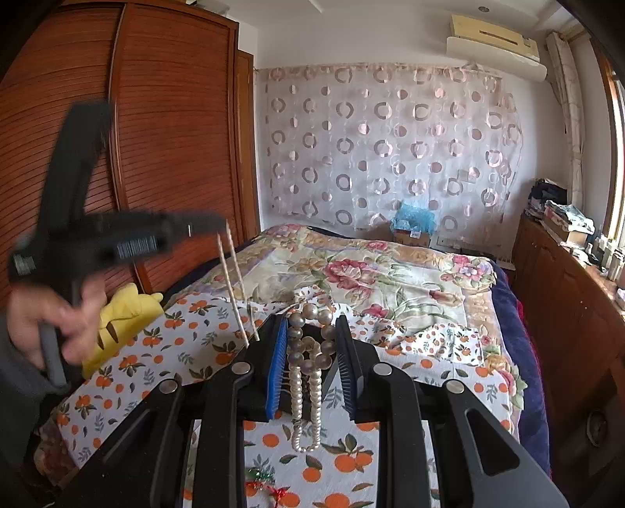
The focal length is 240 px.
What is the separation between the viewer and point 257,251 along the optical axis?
128.6 centimetres

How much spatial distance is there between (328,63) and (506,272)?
233.0 cm

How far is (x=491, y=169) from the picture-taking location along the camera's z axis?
140.6 centimetres

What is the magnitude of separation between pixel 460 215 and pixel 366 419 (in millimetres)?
2086

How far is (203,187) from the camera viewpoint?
1087 millimetres

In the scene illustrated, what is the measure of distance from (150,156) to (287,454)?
1.06 meters

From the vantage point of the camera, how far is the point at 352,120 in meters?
1.73

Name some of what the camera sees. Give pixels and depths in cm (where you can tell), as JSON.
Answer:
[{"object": "wooden wardrobe", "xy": [156, 137], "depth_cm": 74.5}, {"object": "large pearl necklace", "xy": [307, 399]}, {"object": "thin necklace", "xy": [229, 285]}, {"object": "orange-print cloth", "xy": [188, 332], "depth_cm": 41.7}]

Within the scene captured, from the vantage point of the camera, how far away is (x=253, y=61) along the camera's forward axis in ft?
5.55

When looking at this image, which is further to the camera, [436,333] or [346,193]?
[346,193]

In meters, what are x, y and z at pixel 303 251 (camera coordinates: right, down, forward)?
(-0.046, -0.072, 1.374)

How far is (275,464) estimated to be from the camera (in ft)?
0.71

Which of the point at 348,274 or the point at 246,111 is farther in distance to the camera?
the point at 246,111

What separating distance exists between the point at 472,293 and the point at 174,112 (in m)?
1.60

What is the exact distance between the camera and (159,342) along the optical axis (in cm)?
38.5

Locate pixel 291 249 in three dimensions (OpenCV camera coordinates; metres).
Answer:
(-0.111, -0.083, 1.374)

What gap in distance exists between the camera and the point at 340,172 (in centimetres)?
197.8

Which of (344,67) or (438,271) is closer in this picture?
(438,271)
